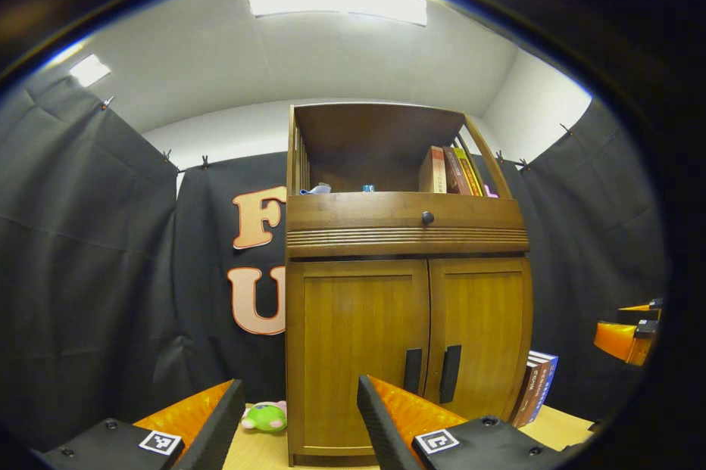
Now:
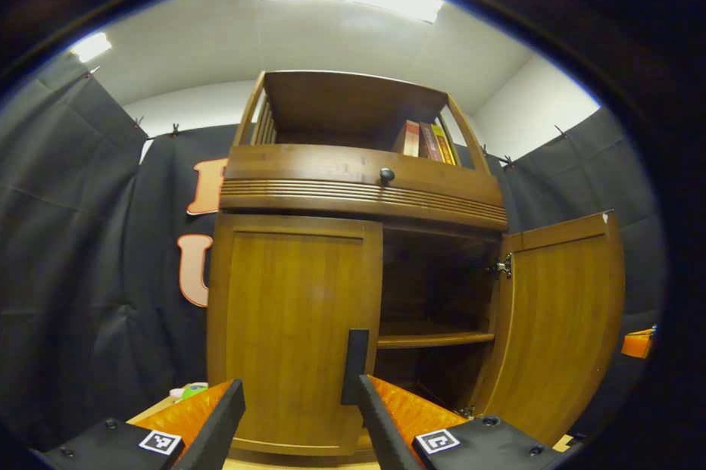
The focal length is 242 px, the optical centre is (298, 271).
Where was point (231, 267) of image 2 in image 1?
[305, 308]
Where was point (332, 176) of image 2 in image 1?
[380, 222]
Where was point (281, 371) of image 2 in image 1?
[351, 388]
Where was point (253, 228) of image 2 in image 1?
[320, 273]
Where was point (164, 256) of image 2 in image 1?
[214, 289]
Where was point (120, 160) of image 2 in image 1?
[156, 196]
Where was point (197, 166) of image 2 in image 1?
[235, 200]
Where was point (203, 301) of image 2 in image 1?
[258, 329]
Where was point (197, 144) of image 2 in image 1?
[230, 177]
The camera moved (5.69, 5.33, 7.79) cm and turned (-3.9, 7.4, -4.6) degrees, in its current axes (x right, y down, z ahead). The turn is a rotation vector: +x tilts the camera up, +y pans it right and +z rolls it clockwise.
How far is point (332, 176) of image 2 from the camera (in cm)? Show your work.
Match in image 1: (380, 222)
Lens distortion: too large to triangulate
Depth ≈ 37.8 cm
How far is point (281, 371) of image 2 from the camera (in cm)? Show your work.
Match in image 1: (351, 388)
Lens distortion: too large to triangulate
Depth ≈ 36.7 cm
